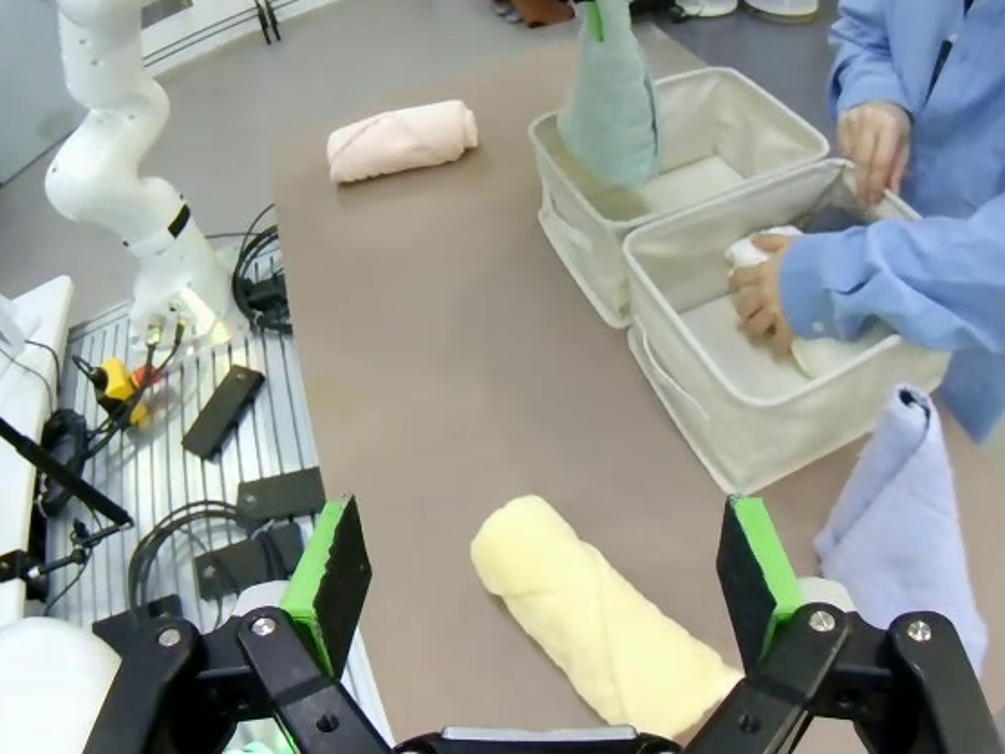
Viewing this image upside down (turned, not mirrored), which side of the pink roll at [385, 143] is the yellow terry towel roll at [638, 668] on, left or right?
left
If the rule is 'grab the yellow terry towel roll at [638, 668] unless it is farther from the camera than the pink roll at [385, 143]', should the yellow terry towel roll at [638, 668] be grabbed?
yes
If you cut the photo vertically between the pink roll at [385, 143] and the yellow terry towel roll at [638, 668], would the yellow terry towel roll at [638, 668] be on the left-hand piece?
no
